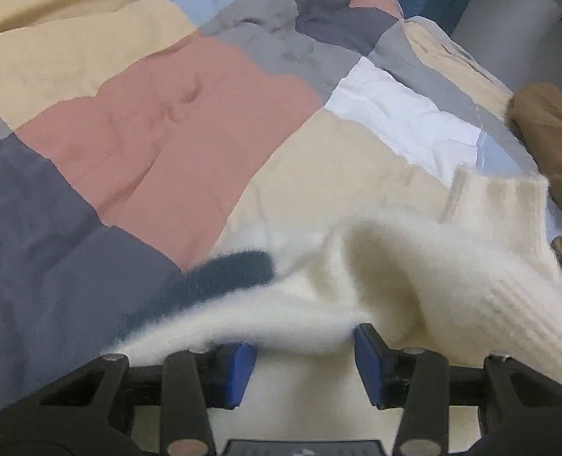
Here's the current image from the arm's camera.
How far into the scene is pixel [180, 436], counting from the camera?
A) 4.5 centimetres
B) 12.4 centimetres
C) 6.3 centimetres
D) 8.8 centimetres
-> C) 6.3 centimetres
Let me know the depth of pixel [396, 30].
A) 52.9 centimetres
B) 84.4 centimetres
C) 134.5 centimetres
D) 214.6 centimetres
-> A) 52.9 centimetres
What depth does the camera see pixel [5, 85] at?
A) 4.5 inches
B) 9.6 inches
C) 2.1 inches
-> B) 9.6 inches
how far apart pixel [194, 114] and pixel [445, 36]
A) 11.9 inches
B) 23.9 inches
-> B) 23.9 inches
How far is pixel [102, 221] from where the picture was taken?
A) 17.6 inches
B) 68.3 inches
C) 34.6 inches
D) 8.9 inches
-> D) 8.9 inches
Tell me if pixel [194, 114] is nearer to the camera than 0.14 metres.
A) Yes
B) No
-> B) No
